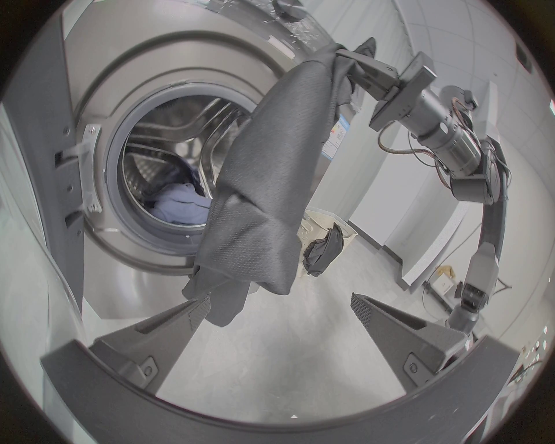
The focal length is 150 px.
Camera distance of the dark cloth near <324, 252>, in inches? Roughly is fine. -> 27
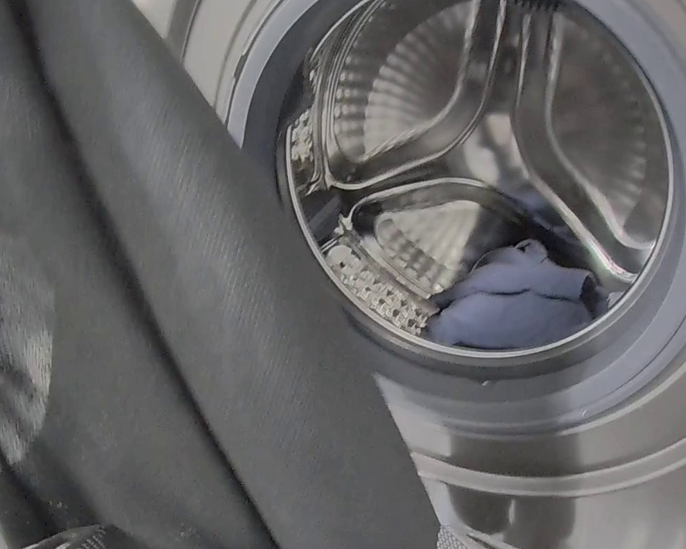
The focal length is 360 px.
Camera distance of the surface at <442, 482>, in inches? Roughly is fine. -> 12
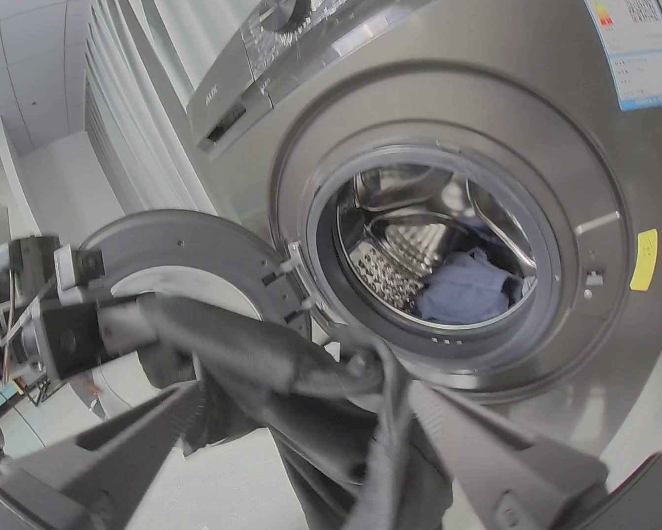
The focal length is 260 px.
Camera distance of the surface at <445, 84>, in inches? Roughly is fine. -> 7
